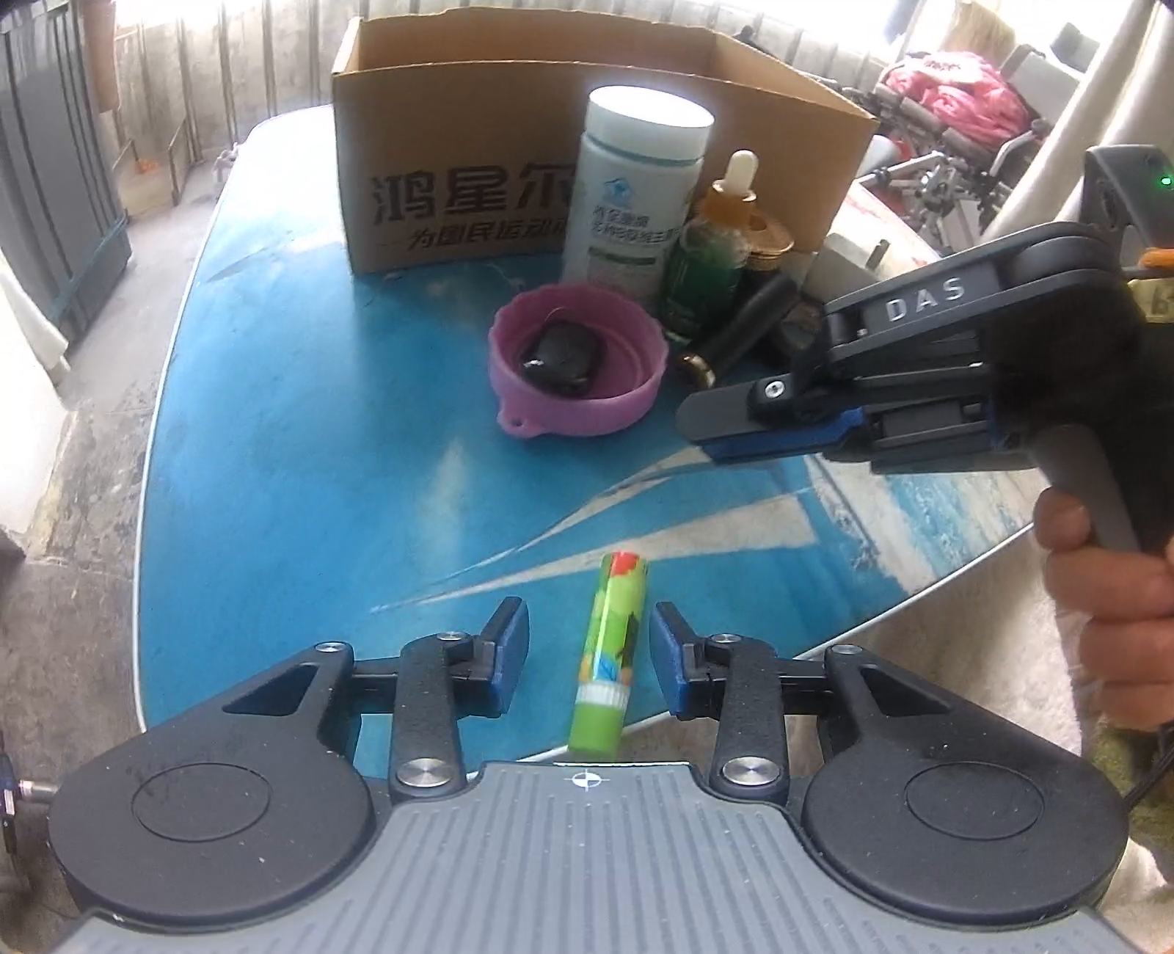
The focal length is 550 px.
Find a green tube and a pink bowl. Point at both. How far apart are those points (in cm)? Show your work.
Green tube: at (611, 655), depth ≈ 14.4 cm
Pink bowl: at (587, 416), depth ≈ 19.2 cm
Gap in the image plane ≈ 7.0 cm
Depth gap = 19.2 - 14.4 = 4.8 cm
Distance = sqrt(gap in the image plane^2 + depth gap^2) = sqrt(7.0^2 + 4.8^2) = 8.5 cm
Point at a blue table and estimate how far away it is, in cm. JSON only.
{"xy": [294, 441], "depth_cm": 18.8}
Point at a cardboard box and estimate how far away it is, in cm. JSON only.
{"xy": [456, 191], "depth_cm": 22.4}
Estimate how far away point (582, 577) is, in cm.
17.8
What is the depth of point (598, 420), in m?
0.194
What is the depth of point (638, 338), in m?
0.222
